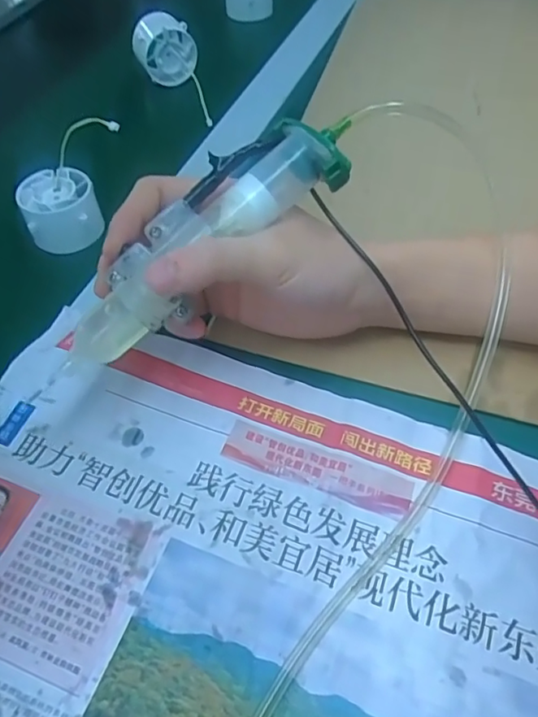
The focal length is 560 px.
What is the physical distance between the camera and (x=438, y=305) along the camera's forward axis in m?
0.309

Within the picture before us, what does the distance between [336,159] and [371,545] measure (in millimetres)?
182

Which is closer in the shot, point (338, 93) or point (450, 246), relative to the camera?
point (450, 246)

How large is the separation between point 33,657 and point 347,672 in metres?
0.133

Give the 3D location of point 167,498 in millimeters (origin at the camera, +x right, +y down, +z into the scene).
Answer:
(-51, 70, 281)

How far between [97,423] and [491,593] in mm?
213

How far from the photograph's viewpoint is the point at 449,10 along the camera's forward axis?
0.670 m

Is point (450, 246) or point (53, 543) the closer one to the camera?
point (53, 543)

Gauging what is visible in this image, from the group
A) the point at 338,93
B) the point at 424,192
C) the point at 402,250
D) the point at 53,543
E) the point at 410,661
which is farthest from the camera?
the point at 338,93

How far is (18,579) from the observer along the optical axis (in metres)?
0.256

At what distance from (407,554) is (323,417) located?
8.3 cm

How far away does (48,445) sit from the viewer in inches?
11.65

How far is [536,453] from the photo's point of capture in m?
0.298

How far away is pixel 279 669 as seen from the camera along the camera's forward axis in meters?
0.237

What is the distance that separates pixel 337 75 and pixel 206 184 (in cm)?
62.6

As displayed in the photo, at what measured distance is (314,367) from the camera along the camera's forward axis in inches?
13.00

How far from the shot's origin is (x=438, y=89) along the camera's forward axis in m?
0.773

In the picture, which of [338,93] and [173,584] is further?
[338,93]

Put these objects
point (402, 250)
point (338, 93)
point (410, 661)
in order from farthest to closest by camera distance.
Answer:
1. point (338, 93)
2. point (402, 250)
3. point (410, 661)

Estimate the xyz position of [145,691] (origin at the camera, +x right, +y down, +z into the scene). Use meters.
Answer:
(-0.051, 0.137, 0.232)

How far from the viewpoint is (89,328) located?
26.5cm

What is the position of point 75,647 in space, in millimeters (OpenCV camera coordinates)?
(-83, 124, 241)

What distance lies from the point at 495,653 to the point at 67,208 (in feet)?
1.153
